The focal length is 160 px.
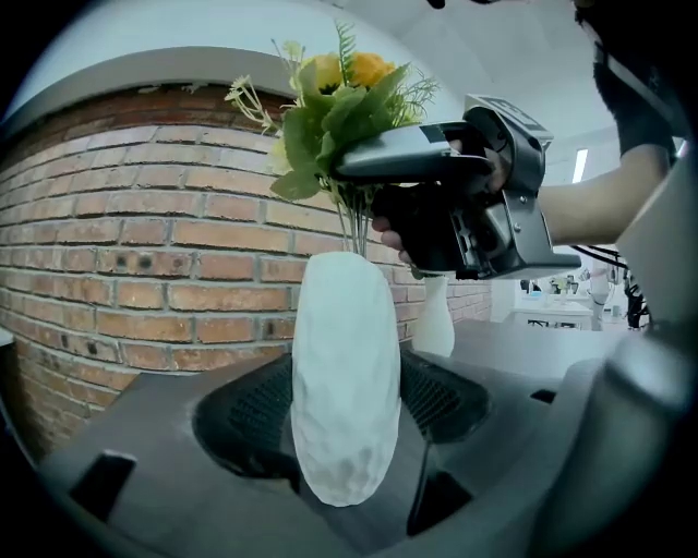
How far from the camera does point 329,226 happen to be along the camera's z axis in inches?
15.14

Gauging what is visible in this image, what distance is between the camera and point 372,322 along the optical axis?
8.0 cm

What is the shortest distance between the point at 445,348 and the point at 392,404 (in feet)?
1.139

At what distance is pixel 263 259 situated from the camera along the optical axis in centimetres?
30.5

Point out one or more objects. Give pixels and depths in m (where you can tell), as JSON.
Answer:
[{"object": "flowers", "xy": [338, 98]}, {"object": "vase", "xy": [347, 381], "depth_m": 0.074}]

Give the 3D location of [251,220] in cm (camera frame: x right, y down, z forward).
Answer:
(-19.6, -11.3, 29.2)

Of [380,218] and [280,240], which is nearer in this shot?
[380,218]

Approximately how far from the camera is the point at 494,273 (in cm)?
9.9

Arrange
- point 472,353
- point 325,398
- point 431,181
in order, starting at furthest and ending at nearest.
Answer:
point 472,353, point 431,181, point 325,398

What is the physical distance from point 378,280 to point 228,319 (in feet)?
1.027

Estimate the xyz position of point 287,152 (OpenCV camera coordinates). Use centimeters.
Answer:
(-4.2, -8.4, 9.2)

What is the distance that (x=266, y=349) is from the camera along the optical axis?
0.983ft

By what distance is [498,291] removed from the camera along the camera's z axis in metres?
1.088

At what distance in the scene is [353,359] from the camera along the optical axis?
0.249ft

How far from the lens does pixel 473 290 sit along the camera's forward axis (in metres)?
0.872

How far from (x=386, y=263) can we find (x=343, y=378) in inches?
16.89

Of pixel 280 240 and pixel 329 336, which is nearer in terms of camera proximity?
pixel 329 336

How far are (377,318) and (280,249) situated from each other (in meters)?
0.299
